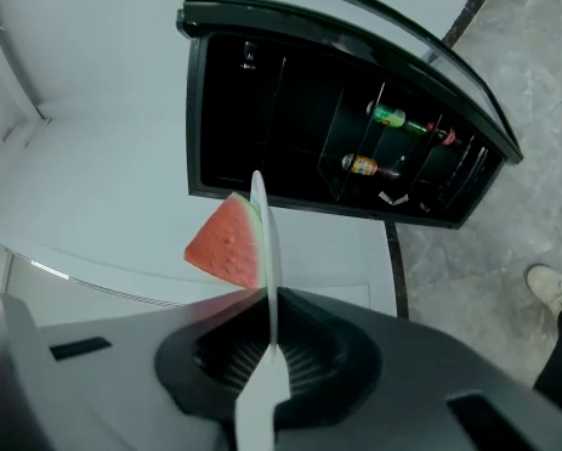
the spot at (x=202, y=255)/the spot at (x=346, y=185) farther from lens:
The spot at (x=346, y=185)
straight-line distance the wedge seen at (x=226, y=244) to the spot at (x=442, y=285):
1015 mm
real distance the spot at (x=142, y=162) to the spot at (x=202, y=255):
991 mm
